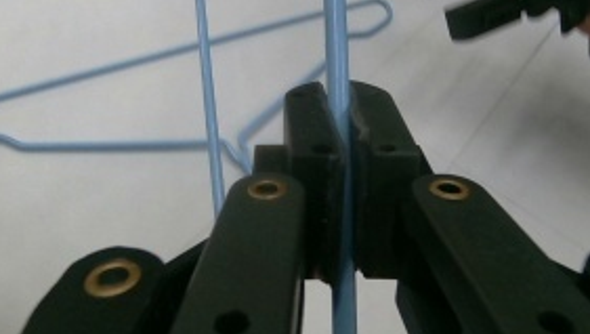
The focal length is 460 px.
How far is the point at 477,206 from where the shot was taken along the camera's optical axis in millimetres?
74

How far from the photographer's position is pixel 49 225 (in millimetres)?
262

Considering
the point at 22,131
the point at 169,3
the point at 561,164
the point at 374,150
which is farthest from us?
the point at 169,3

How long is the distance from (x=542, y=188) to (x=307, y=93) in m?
0.27

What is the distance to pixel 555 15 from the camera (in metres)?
0.44

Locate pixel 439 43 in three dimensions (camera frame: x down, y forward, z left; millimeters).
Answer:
(-109, 397, -128)

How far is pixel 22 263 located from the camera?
24.8 centimetres

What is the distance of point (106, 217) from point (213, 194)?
0.207ft

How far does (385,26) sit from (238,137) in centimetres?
18.1

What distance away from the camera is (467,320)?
0.194 feet

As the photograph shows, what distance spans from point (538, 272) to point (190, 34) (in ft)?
1.15

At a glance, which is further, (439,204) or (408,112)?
(408,112)

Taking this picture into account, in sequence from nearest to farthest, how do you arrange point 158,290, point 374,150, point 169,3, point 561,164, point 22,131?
1. point 158,290
2. point 374,150
3. point 22,131
4. point 561,164
5. point 169,3

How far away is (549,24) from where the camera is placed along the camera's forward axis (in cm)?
42.9

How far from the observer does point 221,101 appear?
33.1 cm

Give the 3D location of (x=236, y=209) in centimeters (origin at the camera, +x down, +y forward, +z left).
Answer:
(0.7, 7.5, 1.0)

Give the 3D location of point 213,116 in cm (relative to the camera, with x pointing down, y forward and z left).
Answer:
(-3.5, 31.4, 5.6)

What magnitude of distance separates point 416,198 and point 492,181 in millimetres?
267

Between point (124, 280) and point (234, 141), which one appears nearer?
point (124, 280)

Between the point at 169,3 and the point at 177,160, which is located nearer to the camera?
the point at 177,160

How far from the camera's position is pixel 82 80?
327 mm

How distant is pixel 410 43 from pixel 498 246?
1.170 feet

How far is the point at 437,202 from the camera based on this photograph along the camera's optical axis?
0.247 ft
